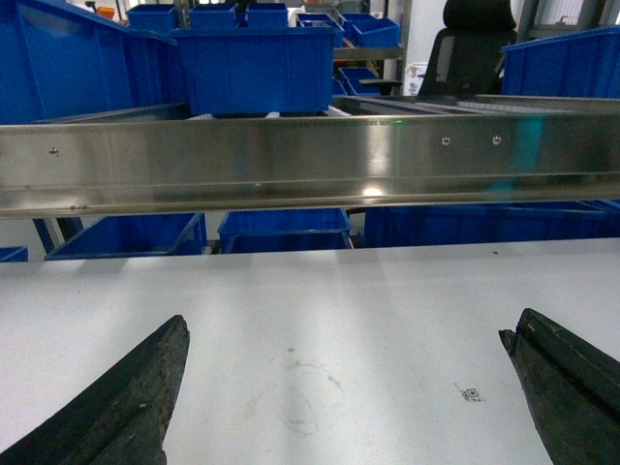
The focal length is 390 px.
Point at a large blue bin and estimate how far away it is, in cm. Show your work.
Pixel: (242, 70)
Opposite edges: (185, 72), (331, 68)
Apparent size = sqrt((331 - 185)^2 + (72 - 68)^2) = 146 px
True size: about 31.1 cm
Distance from the camera = focal length * true size / apparent size = 390 * 31.1 / 146 = 83.1 cm
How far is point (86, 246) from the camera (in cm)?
117.8
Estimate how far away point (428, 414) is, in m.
0.310
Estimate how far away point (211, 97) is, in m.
0.848
